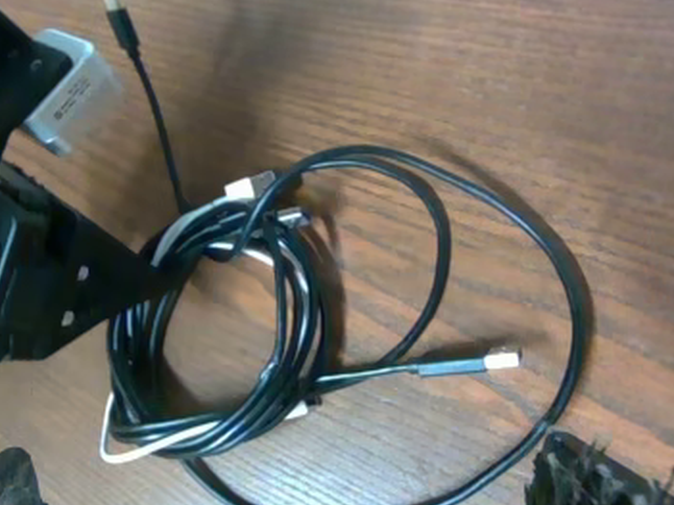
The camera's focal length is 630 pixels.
The spot at pixel (79, 398) lies at roughly 13.2 inches from the camera.
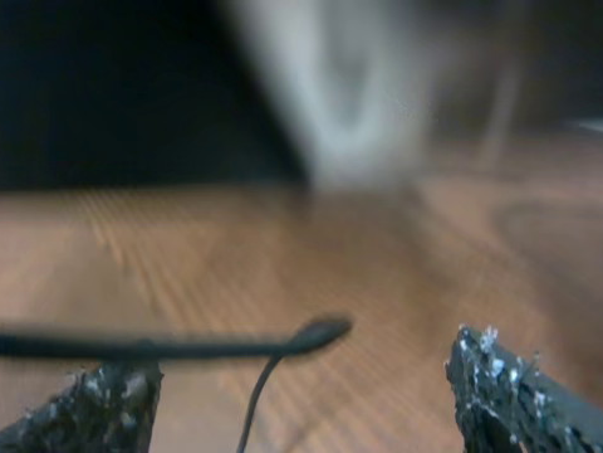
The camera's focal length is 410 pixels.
The spot at pixel (416, 269) lies at roughly 12.8 inches from the camera.
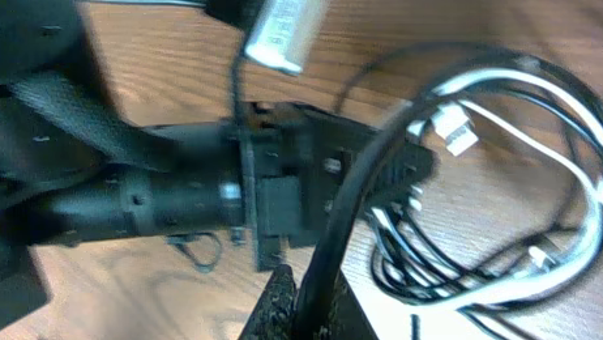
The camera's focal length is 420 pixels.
The spot at pixel (222, 144) lies at roughly 7.8 inches from the camera.
